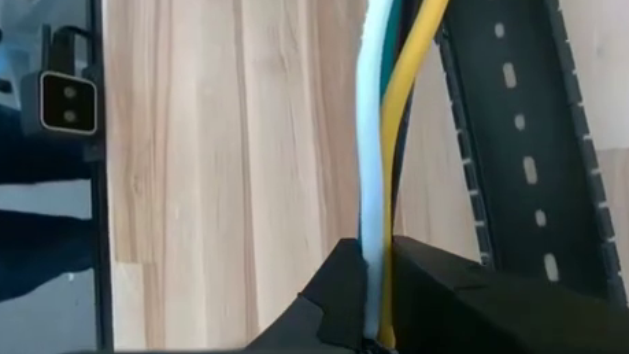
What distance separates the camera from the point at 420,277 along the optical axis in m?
0.077

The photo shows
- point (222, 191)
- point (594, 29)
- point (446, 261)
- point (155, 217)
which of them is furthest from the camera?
point (155, 217)

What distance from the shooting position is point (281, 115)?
0.292 meters

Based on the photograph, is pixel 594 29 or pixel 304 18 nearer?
pixel 594 29

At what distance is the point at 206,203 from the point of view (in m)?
0.318

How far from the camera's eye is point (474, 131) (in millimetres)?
236

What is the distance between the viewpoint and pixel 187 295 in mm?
324

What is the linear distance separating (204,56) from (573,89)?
23.7 centimetres

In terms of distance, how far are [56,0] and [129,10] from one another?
1.579m

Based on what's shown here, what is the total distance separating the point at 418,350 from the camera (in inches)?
2.81

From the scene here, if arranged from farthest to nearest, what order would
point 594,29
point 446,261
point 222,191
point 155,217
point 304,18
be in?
1. point 155,217
2. point 222,191
3. point 304,18
4. point 594,29
5. point 446,261

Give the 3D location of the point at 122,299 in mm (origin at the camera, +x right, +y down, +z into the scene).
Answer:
(-152, 97, 352)

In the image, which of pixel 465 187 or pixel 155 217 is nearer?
pixel 465 187

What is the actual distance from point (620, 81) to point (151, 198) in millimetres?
309

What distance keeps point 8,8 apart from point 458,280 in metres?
2.012

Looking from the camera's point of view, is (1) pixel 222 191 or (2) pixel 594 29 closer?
(2) pixel 594 29

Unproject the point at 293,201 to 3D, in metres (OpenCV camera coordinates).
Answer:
(-0.013, 0.015, 0.286)

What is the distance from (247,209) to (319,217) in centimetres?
5.5

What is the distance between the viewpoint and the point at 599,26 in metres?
0.212

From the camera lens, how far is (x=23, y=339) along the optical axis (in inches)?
68.42

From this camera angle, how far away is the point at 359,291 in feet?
0.247

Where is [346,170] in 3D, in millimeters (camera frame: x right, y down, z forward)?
(19, -4, 271)

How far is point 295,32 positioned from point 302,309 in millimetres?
248
